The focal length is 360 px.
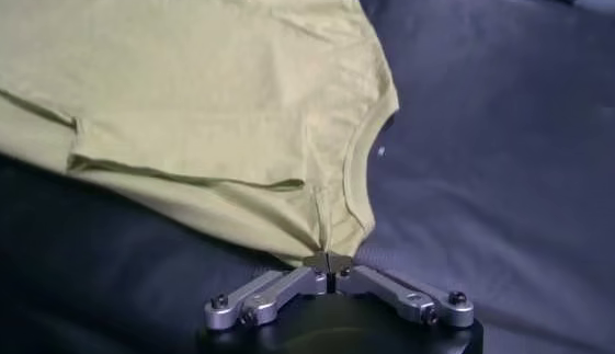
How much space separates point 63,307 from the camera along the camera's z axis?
22.2cm

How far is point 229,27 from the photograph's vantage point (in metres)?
0.39

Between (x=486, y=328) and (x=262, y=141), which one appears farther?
(x=262, y=141)

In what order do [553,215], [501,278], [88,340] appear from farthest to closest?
[553,215] > [501,278] > [88,340]

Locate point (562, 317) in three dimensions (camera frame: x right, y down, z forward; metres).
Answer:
(0.171, 0.094, 0.240)

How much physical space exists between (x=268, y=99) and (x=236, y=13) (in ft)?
0.48

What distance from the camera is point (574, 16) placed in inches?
18.66

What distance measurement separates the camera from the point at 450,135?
0.33 m

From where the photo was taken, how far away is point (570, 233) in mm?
279

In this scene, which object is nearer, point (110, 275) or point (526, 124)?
point (110, 275)

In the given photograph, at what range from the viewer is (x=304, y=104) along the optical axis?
32.7cm

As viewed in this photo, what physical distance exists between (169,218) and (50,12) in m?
0.30

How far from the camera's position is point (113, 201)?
26.4cm

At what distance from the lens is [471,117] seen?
346 mm

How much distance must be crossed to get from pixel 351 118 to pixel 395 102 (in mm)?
49

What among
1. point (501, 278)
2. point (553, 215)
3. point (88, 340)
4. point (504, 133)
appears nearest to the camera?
point (88, 340)

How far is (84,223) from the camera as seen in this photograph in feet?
0.83

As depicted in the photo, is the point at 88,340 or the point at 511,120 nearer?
the point at 88,340

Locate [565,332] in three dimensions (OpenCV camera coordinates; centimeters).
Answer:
(16.9, 10.2, 23.4)

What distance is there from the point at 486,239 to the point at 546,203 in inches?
2.84

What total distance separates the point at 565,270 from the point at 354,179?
0.17 metres

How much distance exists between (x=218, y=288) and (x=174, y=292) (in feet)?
0.09

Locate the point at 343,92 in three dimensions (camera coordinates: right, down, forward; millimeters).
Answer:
(34, -80, 344)
